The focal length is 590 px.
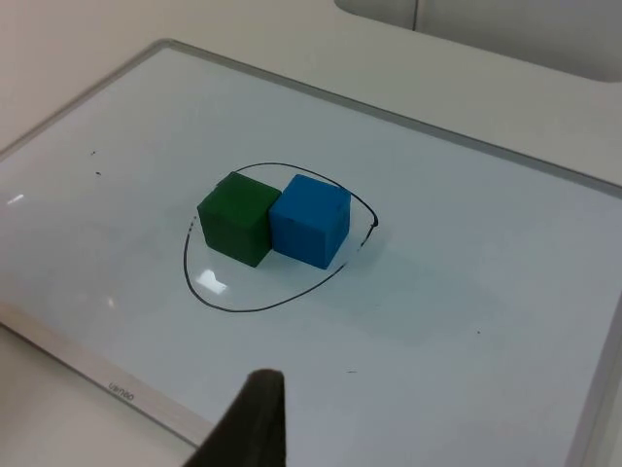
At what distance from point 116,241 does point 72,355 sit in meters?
0.112

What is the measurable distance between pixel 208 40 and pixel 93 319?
430mm

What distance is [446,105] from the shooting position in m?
0.651

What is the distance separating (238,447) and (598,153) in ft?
1.968

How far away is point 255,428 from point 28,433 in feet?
1.207

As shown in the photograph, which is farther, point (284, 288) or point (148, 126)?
point (148, 126)

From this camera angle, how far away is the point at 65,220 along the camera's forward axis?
0.529 m

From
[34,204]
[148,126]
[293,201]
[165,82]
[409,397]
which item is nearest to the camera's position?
[409,397]

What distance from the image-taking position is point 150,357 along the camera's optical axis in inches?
17.08

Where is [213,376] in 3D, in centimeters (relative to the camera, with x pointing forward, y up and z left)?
(42.3, -8.9, 6.9)

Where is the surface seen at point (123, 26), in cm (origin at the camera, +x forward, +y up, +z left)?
(77.0, 28.8, 23.9)

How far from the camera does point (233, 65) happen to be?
70.1 cm

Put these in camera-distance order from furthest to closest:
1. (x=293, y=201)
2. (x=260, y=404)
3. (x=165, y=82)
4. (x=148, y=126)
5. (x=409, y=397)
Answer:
1. (x=165, y=82)
2. (x=148, y=126)
3. (x=293, y=201)
4. (x=409, y=397)
5. (x=260, y=404)

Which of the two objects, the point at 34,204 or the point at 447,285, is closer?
the point at 447,285

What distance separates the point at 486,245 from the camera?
506 millimetres

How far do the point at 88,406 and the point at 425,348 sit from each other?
0.791ft

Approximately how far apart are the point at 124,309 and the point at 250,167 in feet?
0.624

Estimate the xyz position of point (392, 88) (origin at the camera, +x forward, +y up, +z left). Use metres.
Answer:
(0.675, 0.185, -0.094)

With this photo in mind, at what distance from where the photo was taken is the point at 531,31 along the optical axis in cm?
72.3

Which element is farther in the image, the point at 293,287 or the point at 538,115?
the point at 538,115

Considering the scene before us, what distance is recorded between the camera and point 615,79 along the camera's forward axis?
70.9 centimetres

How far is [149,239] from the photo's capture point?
512 mm

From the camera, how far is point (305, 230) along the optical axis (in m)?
0.458
